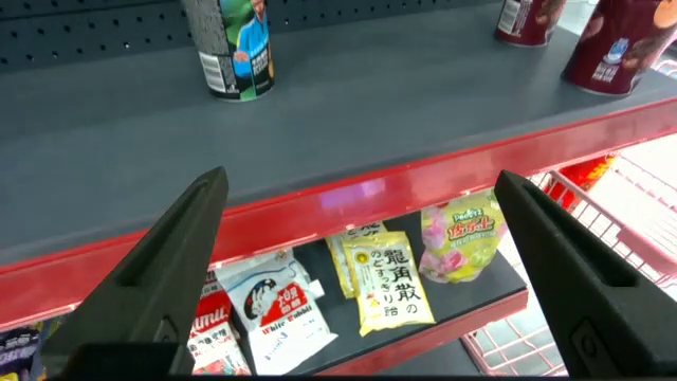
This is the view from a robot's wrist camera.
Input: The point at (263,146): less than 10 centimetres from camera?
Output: Nope.
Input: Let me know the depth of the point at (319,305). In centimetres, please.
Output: 63.0 centimetres.
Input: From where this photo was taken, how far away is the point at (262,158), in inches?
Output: About 10.8 inches.
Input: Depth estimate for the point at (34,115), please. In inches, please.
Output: It's about 13.2 inches away.
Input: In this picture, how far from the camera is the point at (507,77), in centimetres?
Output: 36.1 centimetres from the camera.
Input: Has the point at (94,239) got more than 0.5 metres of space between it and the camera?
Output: Nope.
